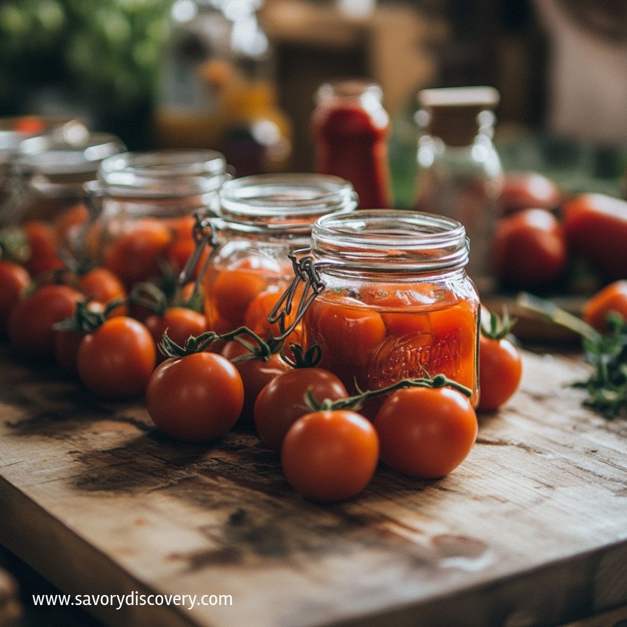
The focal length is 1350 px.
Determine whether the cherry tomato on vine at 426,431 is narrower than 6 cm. yes
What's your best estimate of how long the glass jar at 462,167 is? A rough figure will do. approximately 13 cm
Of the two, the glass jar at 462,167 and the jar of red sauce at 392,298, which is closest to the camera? the jar of red sauce
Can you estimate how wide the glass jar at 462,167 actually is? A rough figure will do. approximately 5 cm
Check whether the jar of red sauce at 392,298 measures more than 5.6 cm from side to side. yes
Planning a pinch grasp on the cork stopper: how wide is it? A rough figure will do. approximately 5 cm
